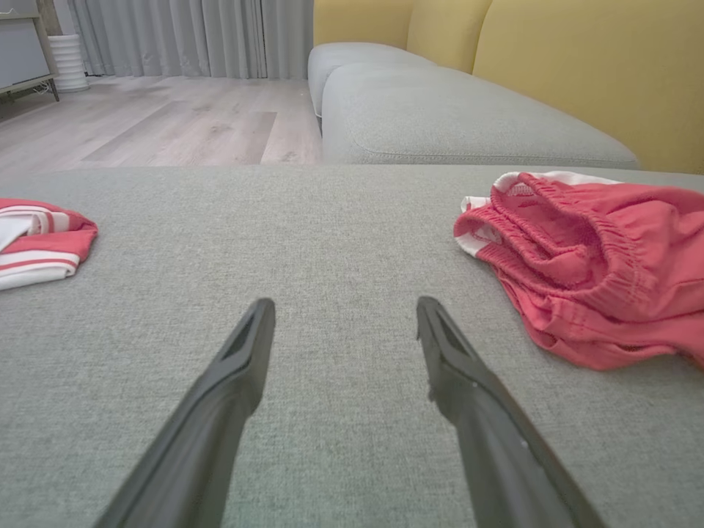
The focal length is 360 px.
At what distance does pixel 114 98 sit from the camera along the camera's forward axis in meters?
2.401

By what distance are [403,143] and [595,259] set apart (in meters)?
0.466

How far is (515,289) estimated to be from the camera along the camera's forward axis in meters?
0.200

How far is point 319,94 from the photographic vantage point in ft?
5.728

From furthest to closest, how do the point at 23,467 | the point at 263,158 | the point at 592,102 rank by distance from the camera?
the point at 263,158 → the point at 592,102 → the point at 23,467

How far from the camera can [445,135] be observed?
2.044 ft

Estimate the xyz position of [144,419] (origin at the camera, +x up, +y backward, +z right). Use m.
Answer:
(-0.064, -0.142, -0.086)

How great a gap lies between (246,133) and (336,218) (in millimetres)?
1733

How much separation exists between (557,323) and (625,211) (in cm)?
8.1

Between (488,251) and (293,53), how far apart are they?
11.729ft

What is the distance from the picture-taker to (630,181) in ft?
1.340

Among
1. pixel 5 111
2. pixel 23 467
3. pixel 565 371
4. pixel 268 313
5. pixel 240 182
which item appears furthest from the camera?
pixel 5 111

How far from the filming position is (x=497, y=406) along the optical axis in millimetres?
70

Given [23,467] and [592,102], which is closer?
[23,467]

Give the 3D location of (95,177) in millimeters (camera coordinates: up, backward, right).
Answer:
(87, -349, -254)

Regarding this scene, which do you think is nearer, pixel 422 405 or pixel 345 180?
pixel 422 405

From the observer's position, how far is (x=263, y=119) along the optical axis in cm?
206.9

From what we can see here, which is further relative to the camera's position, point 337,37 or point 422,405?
point 337,37

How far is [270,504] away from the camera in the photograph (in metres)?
0.122

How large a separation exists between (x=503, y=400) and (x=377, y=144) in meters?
0.585

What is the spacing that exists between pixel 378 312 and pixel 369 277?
0.029 metres

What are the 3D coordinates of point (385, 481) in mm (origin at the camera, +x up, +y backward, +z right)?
(-81, -130, 13)

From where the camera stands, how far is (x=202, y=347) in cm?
17.1
